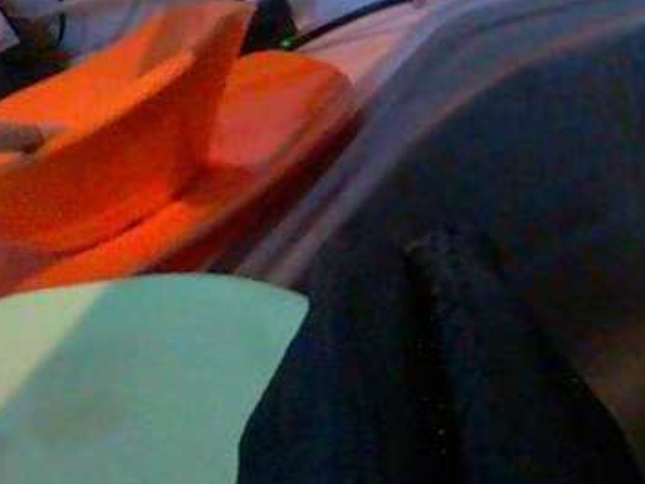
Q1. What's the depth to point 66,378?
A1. 21.6 cm.

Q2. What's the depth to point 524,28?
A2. 33.2 cm.

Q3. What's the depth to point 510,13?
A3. 35.0 cm.

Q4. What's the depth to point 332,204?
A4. 27.3 cm.

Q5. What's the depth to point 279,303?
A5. 17.8 cm.

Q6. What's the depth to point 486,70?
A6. 31.8 cm.

